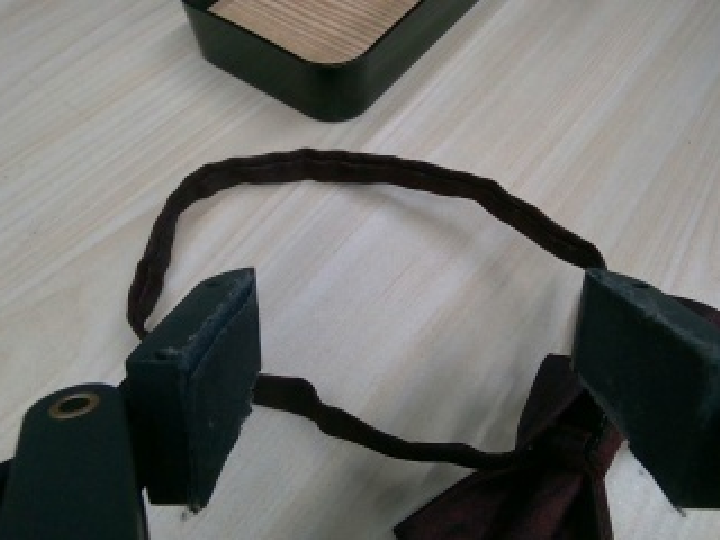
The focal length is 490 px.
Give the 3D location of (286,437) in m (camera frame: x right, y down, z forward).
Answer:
(-0.023, 0.052, 0.152)

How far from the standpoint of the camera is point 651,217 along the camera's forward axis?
19.0cm

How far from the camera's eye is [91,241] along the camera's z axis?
18.8 centimetres

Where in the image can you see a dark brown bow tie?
(527, 473)

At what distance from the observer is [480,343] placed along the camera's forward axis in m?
0.166

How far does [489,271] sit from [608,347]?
0.306ft

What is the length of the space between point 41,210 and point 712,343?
220 mm

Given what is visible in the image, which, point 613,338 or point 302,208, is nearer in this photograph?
point 613,338

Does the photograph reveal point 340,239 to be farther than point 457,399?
Yes

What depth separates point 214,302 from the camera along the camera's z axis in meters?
0.083

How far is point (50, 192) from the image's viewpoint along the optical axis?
0.653 feet

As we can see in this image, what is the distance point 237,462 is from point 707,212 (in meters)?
0.199

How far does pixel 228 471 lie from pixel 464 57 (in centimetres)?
20.7

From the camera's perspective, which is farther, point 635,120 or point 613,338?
point 635,120

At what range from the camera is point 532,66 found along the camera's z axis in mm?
232

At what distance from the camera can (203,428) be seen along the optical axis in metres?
0.072

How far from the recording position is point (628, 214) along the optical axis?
7.50 inches

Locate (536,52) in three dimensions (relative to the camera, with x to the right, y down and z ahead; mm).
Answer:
(87, -107, 237)
